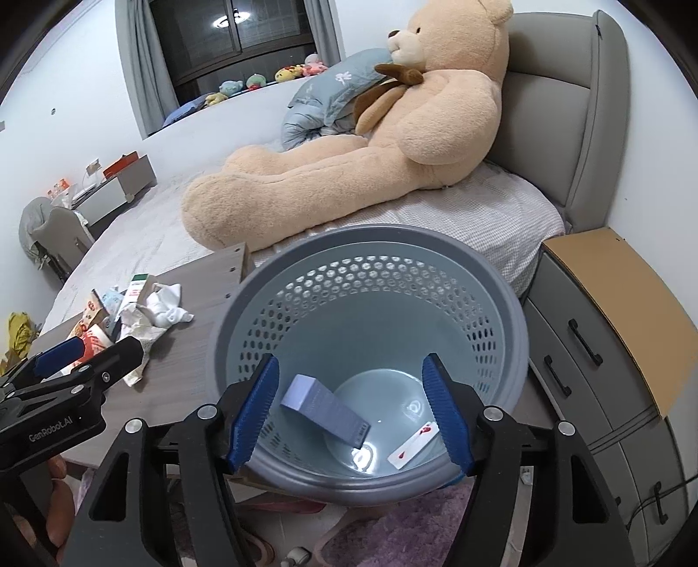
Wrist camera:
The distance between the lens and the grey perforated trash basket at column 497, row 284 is 20 centimetres.
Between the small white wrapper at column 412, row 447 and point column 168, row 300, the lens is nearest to point column 168, row 300.
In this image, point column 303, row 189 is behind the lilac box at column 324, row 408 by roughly 19 centimetres.
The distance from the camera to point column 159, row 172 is 139 centimetres.
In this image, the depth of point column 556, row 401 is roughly 54 centimetres.
